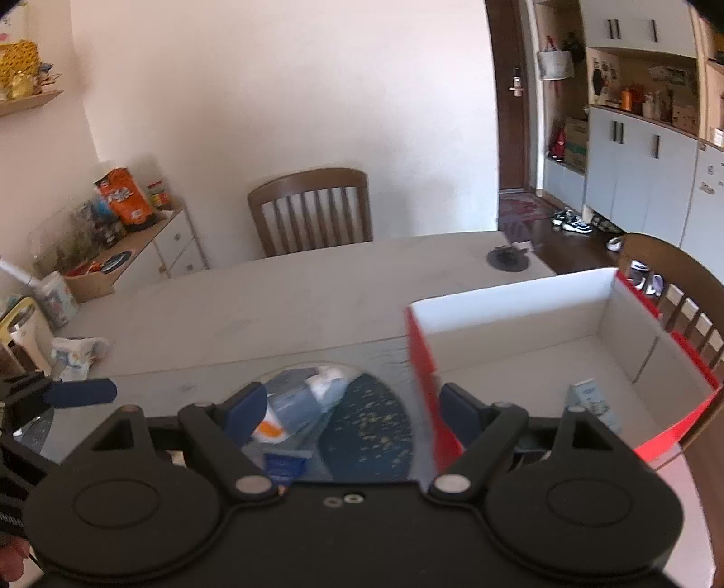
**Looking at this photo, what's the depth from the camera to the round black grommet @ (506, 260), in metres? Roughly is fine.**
It's about 0.57 metres away.

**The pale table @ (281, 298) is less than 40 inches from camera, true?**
Yes.

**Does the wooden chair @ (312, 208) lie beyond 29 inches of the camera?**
Yes.

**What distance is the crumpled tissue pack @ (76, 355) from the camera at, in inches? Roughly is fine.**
17 inches, roughly.

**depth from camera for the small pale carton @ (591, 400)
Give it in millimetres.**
About 277 millimetres from the camera.

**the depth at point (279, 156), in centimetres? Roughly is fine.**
Around 116 centimetres.

